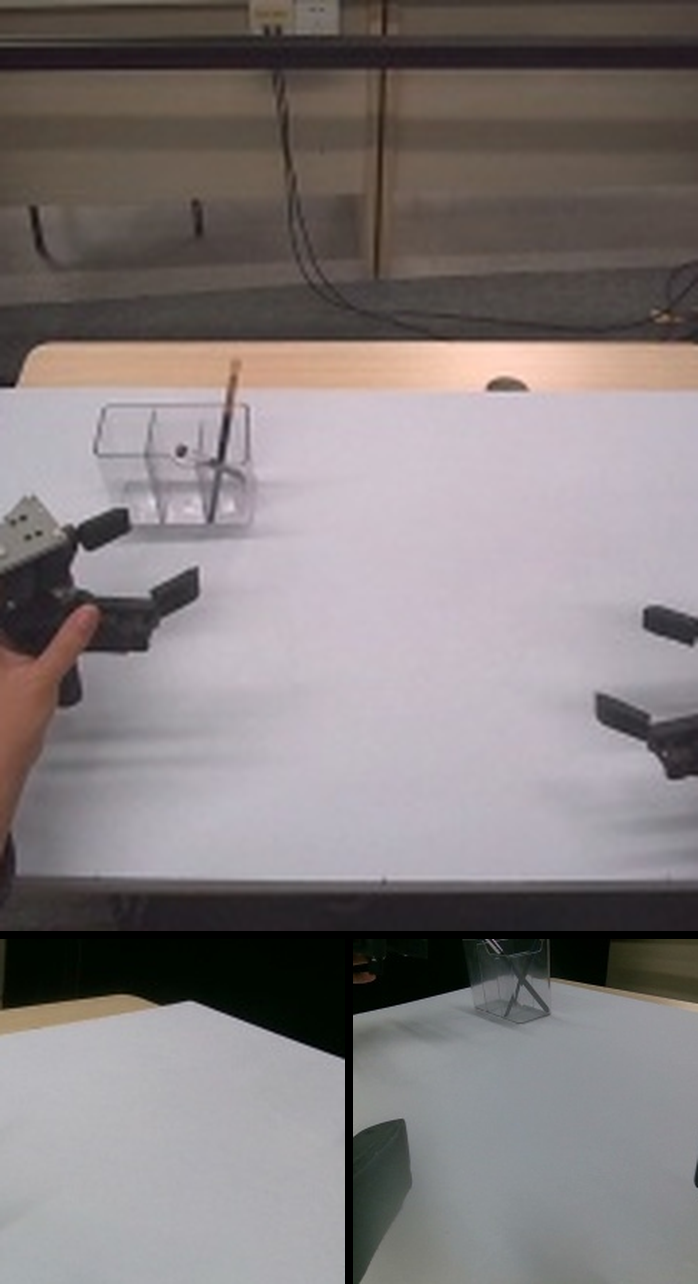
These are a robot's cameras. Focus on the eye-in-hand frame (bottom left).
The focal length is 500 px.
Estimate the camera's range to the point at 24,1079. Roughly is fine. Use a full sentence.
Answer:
The point at 24,1079 sits 37cm from the camera.
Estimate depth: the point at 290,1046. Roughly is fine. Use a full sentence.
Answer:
The distance between the lens and the point at 290,1046 is 64cm.
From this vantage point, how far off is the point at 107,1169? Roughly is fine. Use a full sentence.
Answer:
Along the camera's viewing axis, the point at 107,1169 is 30cm out.
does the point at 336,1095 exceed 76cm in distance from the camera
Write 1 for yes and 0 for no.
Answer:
0
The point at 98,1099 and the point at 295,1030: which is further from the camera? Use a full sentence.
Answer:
Seen from the camera, of the point at 98,1099 and the point at 295,1030 the further one is the point at 295,1030.
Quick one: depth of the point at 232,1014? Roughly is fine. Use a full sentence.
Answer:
From where the picture was taken, the point at 232,1014 is about 138cm away.
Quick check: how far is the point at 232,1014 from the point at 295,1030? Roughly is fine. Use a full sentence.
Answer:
Taking depth into account, the point at 232,1014 and the point at 295,1030 are 17cm apart.
